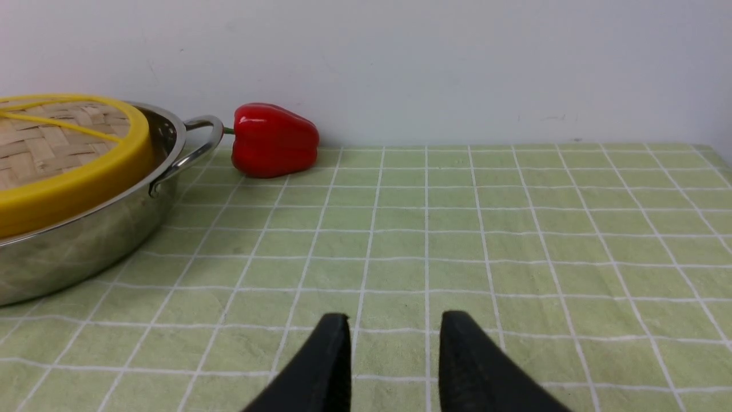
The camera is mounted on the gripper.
The surface at [295, 96] is at a depth of 53.4 cm.
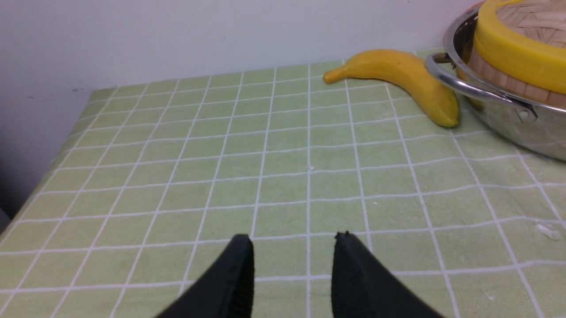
The pot @ [508, 110] is at a depth of 31.9 cm.
